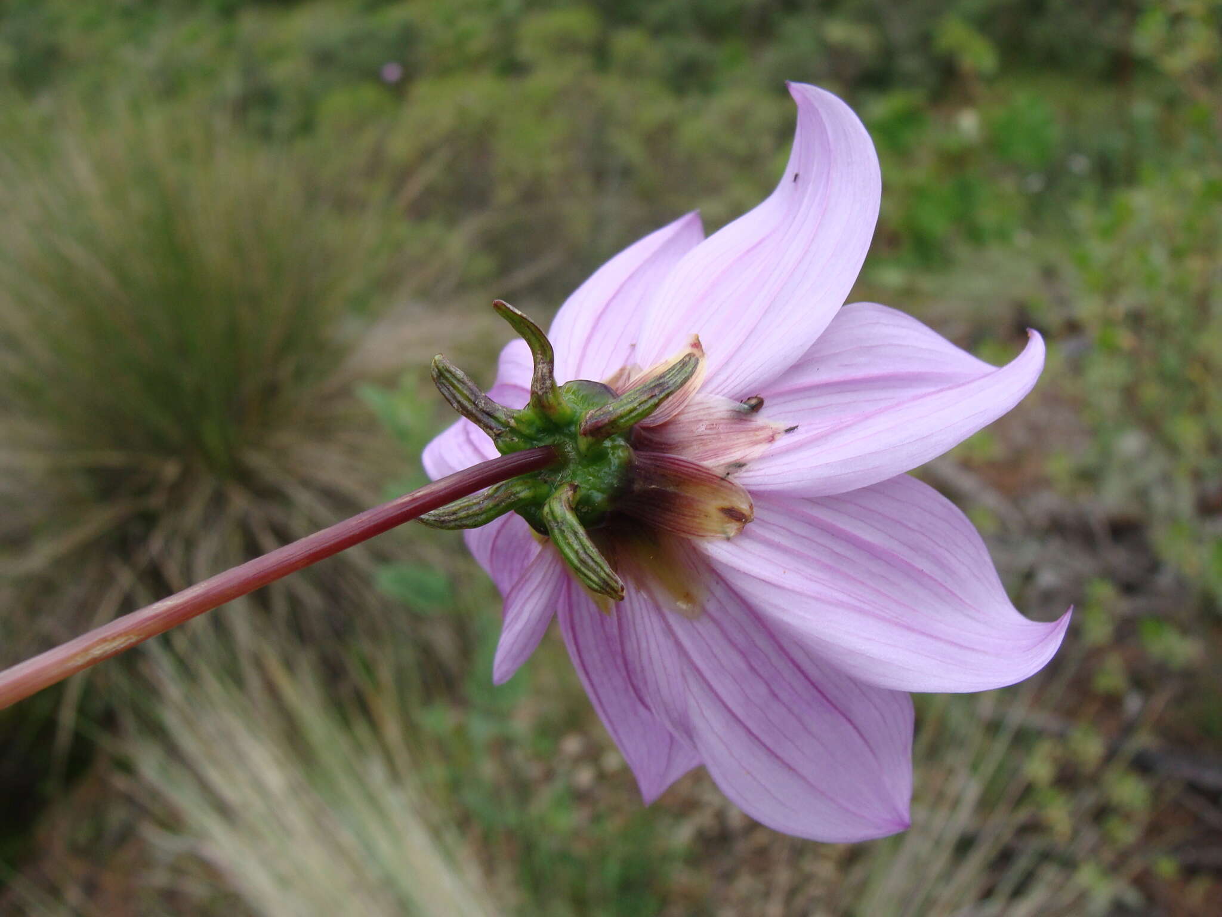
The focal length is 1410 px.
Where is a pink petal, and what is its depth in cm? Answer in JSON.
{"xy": [887, 588], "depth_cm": 16.7}
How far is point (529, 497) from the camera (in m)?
0.165
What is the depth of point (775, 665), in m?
0.174
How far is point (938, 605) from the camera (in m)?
0.168
